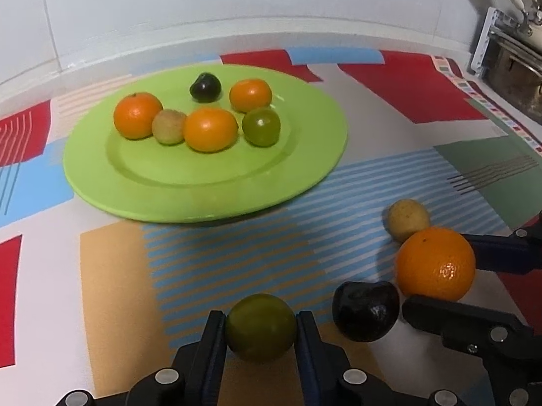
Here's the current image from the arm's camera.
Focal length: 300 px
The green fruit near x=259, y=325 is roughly 27 mm across.
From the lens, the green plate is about 186 mm away.
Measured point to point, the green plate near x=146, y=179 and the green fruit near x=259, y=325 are 130 mm apart.
